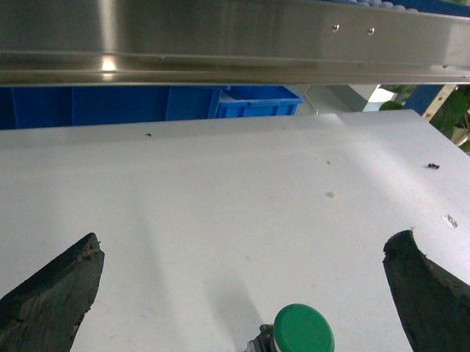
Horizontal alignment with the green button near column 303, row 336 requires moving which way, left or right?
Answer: right
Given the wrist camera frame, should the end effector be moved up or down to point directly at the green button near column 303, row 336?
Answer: down
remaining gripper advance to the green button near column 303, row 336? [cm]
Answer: 4.5 centimetres
